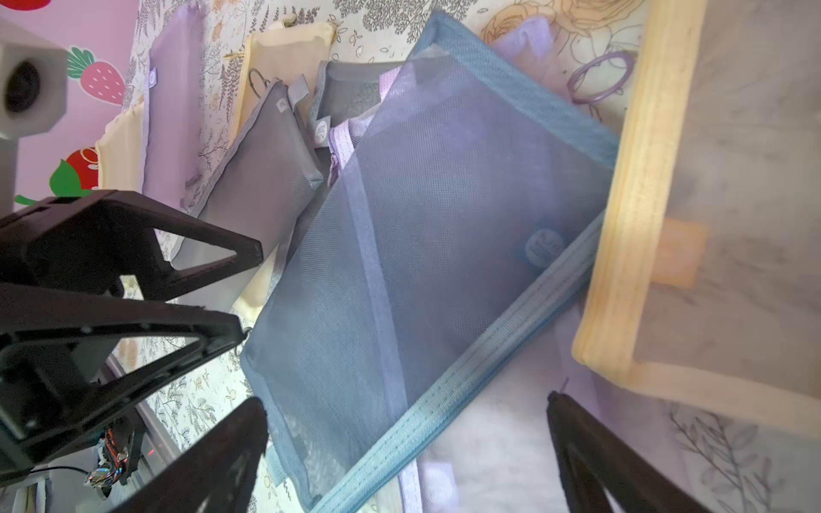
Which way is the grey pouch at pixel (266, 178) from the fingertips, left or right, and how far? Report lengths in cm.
11.2 cm to the left
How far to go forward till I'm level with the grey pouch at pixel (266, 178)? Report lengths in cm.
16.5 cm
